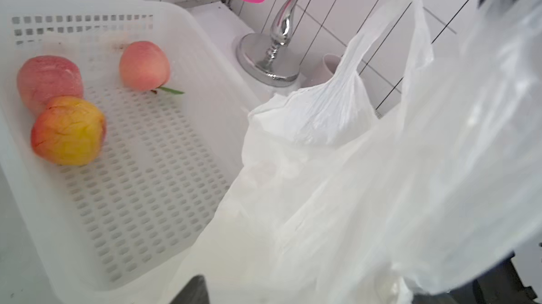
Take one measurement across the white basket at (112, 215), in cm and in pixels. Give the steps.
Physical size ≈ 26.8 cm
Opposite edges: (4, 172), (238, 74)
Size in the image = √((238 − 4)² + (172 − 74)²) = 254 px
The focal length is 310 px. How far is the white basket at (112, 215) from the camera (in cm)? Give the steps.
Depth = focal length × physical size / size in the image = 310 × 26.8 / 254 = 32.7 cm
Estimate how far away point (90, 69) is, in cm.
44.1
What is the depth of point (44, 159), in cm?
33.6
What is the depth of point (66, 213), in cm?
32.8
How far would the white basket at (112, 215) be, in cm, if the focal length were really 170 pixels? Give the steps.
Depth = focal length × physical size / size in the image = 170 × 26.8 / 254 = 17.9 cm
